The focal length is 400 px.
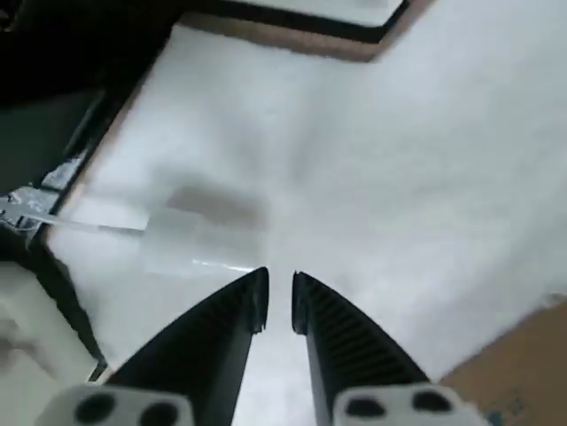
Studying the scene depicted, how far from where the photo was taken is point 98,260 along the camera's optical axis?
16.6 centimetres

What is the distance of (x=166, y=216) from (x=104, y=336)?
0.070 metres

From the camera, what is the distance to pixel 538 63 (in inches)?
5.26

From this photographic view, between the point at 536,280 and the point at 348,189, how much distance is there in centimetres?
8.8

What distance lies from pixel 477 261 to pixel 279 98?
0.103m

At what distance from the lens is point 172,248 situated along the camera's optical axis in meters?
0.163

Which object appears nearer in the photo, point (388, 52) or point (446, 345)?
point (388, 52)

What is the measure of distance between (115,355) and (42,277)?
0.164ft

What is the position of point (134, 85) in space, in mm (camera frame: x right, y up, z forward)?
(-54, 44, 139)

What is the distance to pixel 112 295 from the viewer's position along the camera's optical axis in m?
0.174

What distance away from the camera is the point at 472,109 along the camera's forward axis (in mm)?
140

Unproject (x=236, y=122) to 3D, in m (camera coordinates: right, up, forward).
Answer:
(-0.020, 0.033, 0.144)

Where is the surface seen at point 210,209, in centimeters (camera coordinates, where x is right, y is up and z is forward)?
(-3.2, 0.1, 15.8)

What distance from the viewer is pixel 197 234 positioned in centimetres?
16.1

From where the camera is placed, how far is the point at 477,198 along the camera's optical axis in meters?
0.152

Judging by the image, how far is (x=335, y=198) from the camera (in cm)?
15.6

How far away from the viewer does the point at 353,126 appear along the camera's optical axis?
0.145m

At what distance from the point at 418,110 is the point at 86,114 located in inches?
4.58

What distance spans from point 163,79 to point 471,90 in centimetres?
10.6

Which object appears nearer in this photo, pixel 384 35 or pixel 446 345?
pixel 384 35
